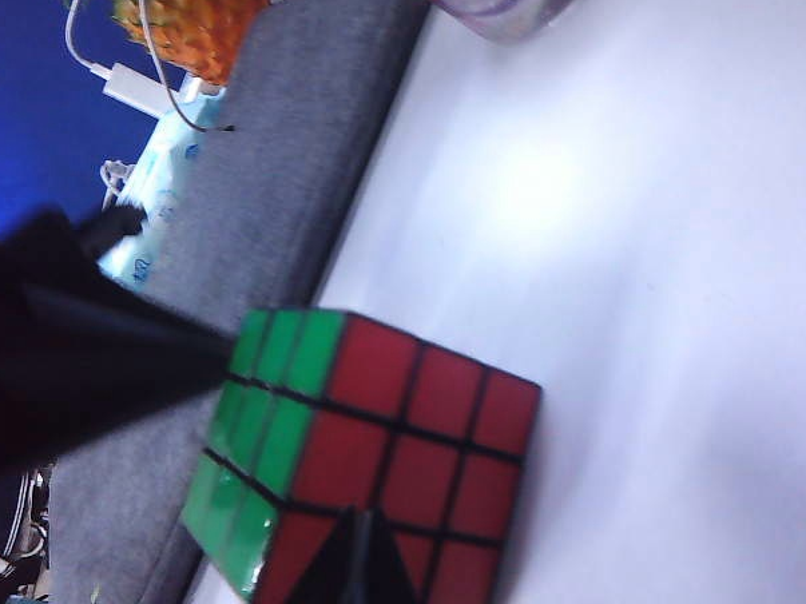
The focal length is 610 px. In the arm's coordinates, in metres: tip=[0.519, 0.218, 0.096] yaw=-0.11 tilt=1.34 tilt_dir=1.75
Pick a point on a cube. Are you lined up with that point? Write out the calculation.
Cube: at (345, 410)
Where the gripper would land if lowered vertically: (594, 576)
Error right in the picture ≈ -0.013 m
Error up in the picture ≈ 0.023 m
Picture right, in the arm's axes = (cos(yaw), sin(yaw)) = (cos(-0.11), sin(-0.11)) = (0.994, -0.110)
Picture up, in the arm's axes = (-sin(yaw), cos(yaw)) = (0.110, 0.994)
Move = error right × picture right + error up × picture up = -0.013 × (0.994, -0.110) + 0.023 × (0.110, 0.994) = (-0.010, 0.024) m
Goal = tip + move = (0.519, 0.218) + (-0.010, 0.024) = (0.509, 0.242) m
Distance to move = √((-0.010)² + 0.024²) = 0.026 m
Lined up (within 0.02 m)? 0.026 ≥ 0.02, so no
